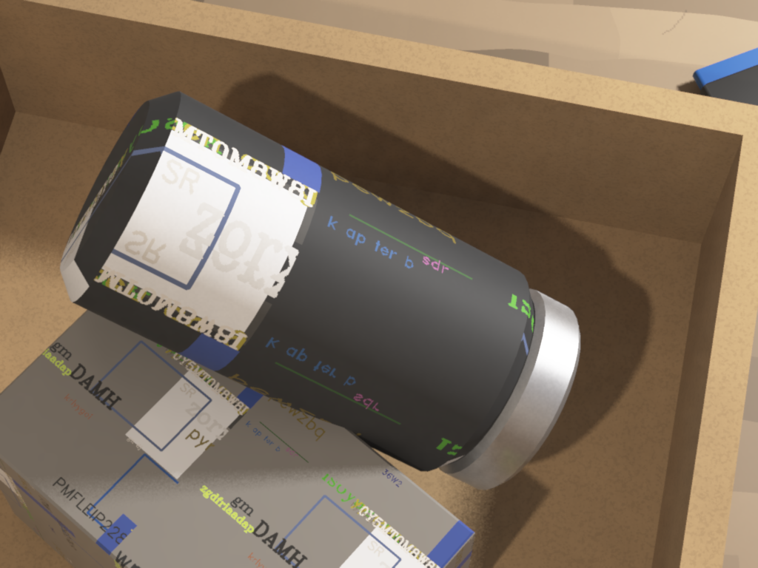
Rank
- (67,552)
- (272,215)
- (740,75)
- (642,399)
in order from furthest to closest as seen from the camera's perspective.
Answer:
(740,75), (642,399), (67,552), (272,215)

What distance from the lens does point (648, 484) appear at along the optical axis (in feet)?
1.827

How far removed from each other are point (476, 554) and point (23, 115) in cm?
21.8

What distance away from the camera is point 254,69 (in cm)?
55.4

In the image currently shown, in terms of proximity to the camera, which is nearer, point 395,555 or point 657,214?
point 395,555

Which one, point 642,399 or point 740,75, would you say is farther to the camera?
point 740,75

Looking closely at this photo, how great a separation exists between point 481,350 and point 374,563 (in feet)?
0.205

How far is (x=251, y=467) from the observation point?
47.7 centimetres

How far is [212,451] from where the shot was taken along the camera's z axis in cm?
47.9

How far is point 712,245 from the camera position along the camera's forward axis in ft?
1.821

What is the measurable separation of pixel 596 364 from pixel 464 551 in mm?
119

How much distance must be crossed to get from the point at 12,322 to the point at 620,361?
0.198 meters

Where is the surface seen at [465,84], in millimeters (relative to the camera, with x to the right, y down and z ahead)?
(26, -60, 536)

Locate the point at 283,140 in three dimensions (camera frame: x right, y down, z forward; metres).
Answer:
(-0.032, -0.048, 0.591)

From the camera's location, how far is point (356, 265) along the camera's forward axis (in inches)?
18.10

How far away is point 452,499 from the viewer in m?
0.554

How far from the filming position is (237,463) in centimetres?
47.7
